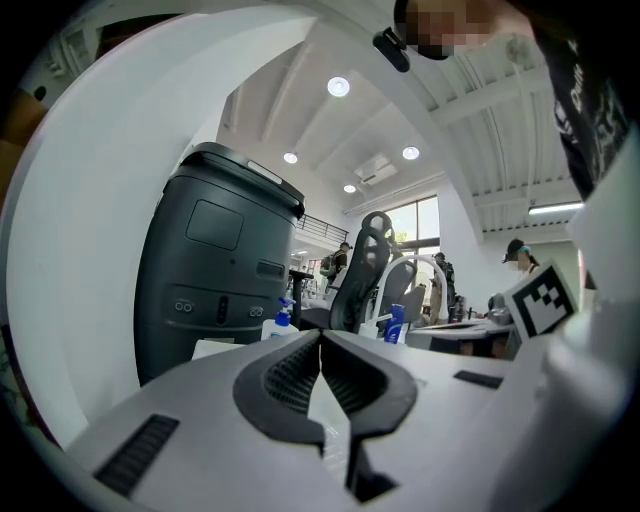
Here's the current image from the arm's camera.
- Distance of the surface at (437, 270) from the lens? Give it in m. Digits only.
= 0.403
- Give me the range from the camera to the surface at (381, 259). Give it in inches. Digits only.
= 35.5
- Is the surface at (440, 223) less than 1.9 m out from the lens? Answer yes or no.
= No
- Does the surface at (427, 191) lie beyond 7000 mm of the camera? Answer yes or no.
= No
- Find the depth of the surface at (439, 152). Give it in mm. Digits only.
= 1348
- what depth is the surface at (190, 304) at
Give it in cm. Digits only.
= 34.3
